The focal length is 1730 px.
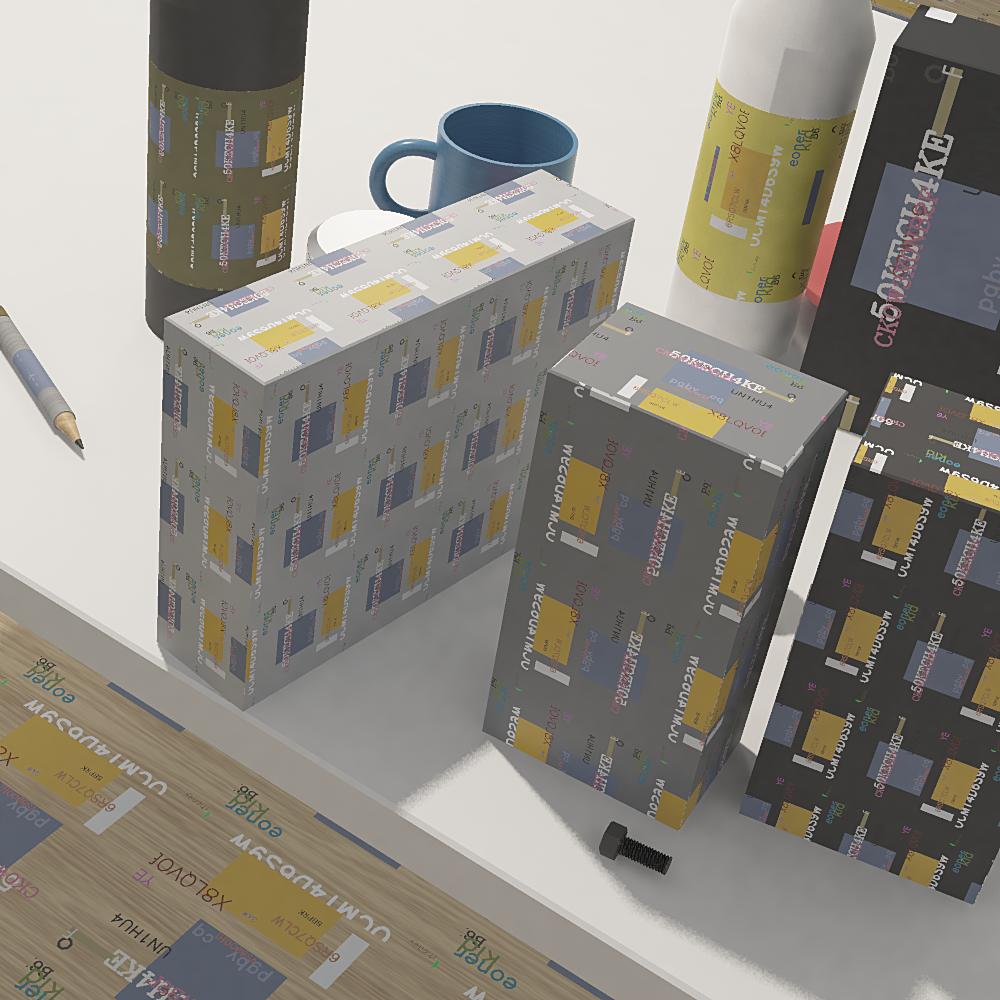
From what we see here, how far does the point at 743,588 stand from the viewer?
61.4 cm

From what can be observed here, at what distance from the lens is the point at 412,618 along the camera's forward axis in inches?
30.31

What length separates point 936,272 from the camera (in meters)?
0.871

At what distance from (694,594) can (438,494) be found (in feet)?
0.505

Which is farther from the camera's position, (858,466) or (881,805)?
(881,805)

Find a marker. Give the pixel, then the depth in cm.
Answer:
[38,379], 85.6 cm

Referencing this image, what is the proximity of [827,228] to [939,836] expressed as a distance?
1.681 ft

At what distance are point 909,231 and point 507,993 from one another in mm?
1046

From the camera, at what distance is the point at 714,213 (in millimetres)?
937

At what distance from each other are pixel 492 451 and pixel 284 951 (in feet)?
3.488

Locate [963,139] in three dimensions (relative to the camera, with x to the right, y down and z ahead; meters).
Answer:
(0.222, -0.173, 0.831)

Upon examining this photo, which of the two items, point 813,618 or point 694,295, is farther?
point 694,295

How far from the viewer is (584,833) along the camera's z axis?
683mm

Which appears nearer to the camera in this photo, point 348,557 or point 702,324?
point 348,557

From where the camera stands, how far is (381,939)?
1.720 m

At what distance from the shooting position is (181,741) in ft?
6.215

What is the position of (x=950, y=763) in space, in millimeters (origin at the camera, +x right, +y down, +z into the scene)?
(168, 98, 647)

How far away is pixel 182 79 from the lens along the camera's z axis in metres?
0.825
